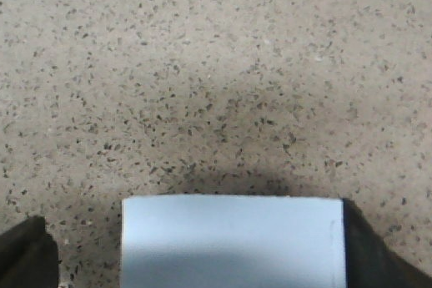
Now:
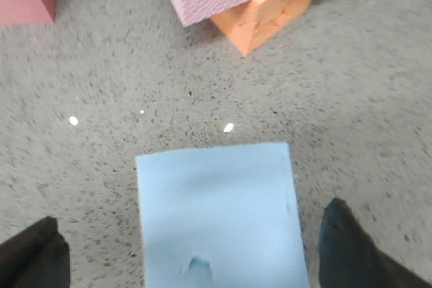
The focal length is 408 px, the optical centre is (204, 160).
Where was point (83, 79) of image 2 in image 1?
[429, 19]
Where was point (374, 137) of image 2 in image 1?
out of view
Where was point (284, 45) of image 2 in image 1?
out of view
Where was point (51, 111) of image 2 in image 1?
[370, 52]
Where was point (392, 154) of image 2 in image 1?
out of view
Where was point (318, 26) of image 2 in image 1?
out of view
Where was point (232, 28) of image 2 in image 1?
out of view
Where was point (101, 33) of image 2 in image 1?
out of view
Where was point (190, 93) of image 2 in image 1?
out of view
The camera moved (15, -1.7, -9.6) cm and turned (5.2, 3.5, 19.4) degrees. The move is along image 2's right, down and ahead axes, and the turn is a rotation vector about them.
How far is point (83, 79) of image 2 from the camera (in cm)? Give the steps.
Same point in image 1: (429, 19)
Lens distortion: small
Without the rotation = (429, 19) rotated by (-5.2, -3.5, -19.4) degrees = (342, 4)
Disparity in x = 342 - 83 = 259 px
Pixels from centre = 342 - 204 = 138 px
Depth = (focal length * move right - pixels from centre * move ahead) / disparity = (408 * 15 - 138 * (-9.6)) / 259 = (6120 - (-1324.8)) / 259 = 7444.8 / 259 = 28.7 cm
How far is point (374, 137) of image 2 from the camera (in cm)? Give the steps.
Same point in image 1: out of view, so can't triangulate
Depth by eye ≈ 28.3 cm
